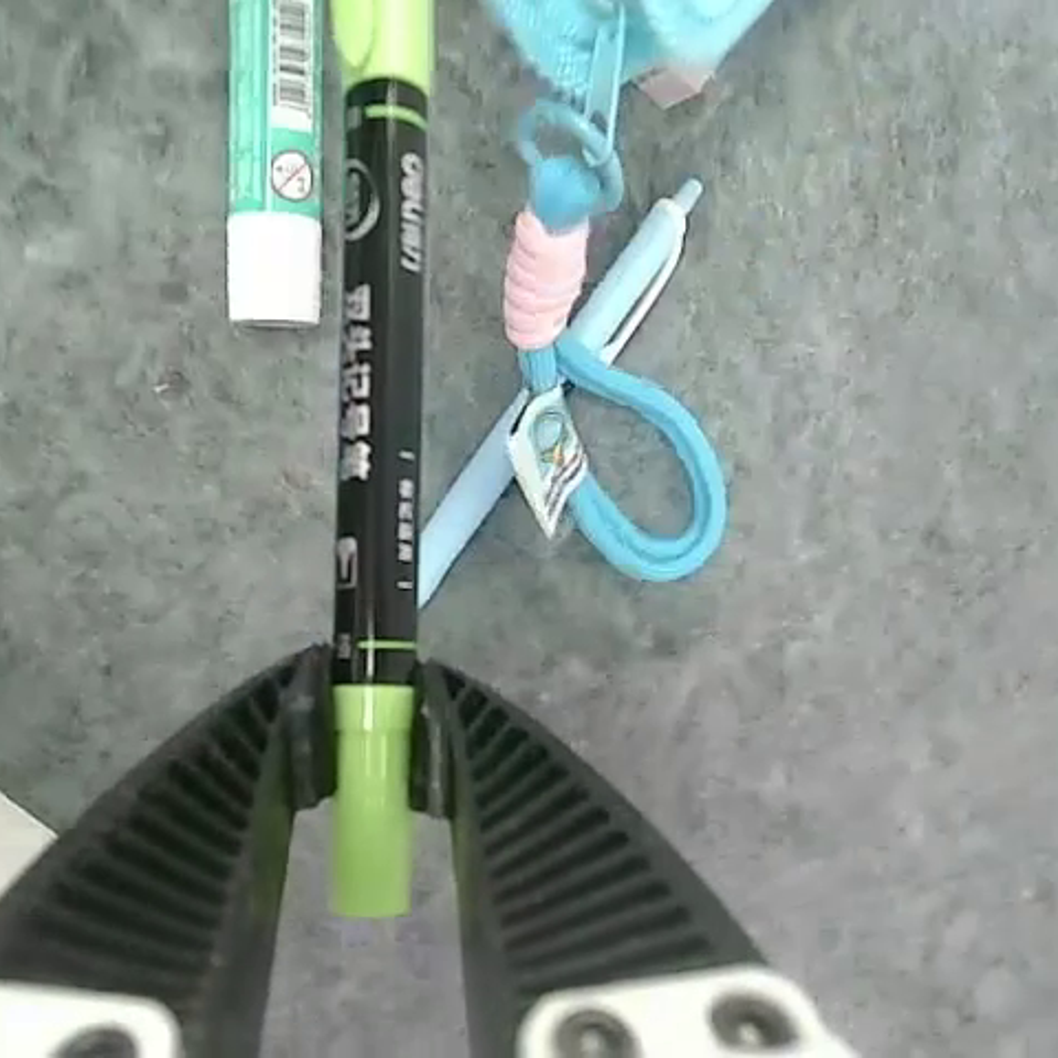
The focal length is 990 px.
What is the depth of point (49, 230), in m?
0.205
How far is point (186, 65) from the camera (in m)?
0.212
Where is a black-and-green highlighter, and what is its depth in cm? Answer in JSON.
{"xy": [378, 417], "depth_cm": 13.1}
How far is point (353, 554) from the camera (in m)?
0.130
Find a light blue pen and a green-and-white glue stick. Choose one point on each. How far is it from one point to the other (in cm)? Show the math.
Light blue pen: at (627, 287), depth ~ 25.8 cm
Green-and-white glue stick: at (276, 131), depth ~ 20.9 cm
Offset in the image plane ~ 8.5 cm
Depth offset = 25.8 - 20.9 = 4.9 cm
Straight-line distance = sqrt(offset in the image plane**2 + depth offset**2) = sqrt(8.5**2 + 4.9**2) = 9.8 cm
